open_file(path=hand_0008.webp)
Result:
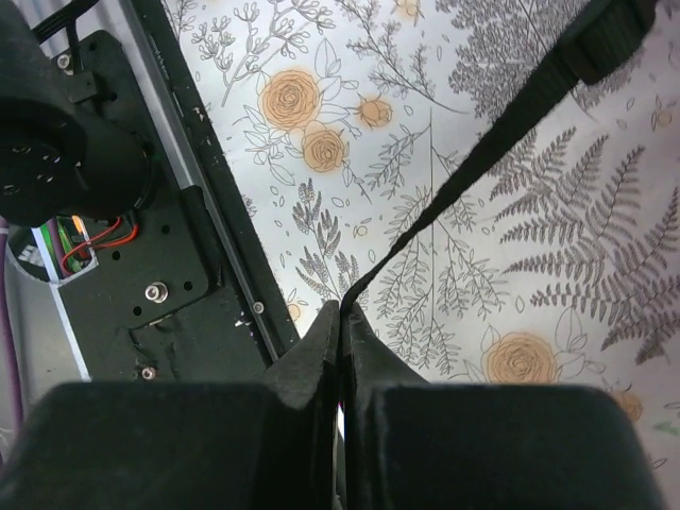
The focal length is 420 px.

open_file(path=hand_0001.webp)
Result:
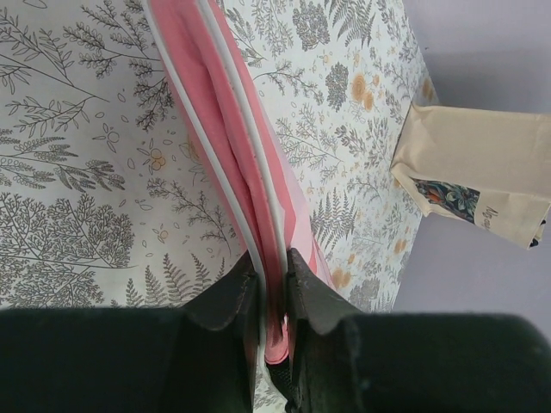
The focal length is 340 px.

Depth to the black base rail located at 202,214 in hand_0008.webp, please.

About 273 mm.

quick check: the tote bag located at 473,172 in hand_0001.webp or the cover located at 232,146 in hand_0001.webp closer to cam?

The cover is closest.

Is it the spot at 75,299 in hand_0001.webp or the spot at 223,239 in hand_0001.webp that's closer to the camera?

That's the spot at 75,299 in hand_0001.webp.

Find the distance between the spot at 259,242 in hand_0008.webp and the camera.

The spot at 259,242 in hand_0008.webp sits about 268 mm away.

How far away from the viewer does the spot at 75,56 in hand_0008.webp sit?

Roughly 283 mm.

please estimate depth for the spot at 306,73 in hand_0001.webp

Close to 398 mm.

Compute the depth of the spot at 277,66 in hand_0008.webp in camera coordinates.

Estimated at 270 mm.

